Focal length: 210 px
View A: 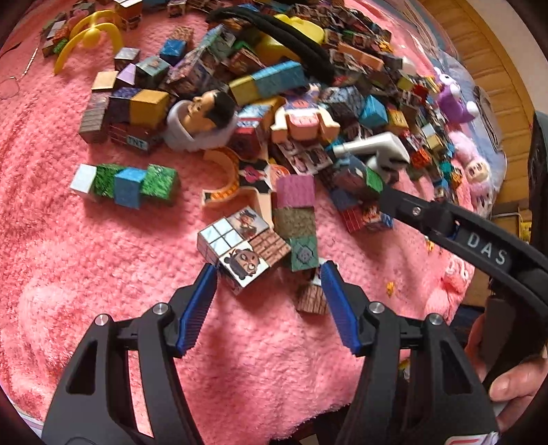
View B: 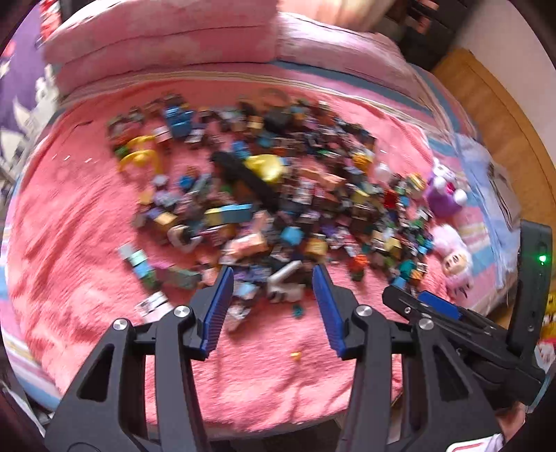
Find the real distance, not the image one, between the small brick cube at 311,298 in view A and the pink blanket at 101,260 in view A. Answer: Roughly 15.3 centimeters.
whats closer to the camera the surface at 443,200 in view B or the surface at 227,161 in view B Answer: I'd say the surface at 227,161 in view B.
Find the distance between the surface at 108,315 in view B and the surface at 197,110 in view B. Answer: Close to 43.5 centimeters.
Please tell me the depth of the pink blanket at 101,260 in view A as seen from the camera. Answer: Approximately 11.1 centimeters.
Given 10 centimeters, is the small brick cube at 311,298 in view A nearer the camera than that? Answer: no
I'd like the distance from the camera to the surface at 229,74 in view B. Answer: 48.9 centimeters or so.
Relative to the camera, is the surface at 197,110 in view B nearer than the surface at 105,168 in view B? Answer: no
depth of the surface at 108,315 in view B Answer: It's about 21.6 centimeters away.
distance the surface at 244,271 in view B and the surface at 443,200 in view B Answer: Roughly 49.4 centimeters in a straight line.
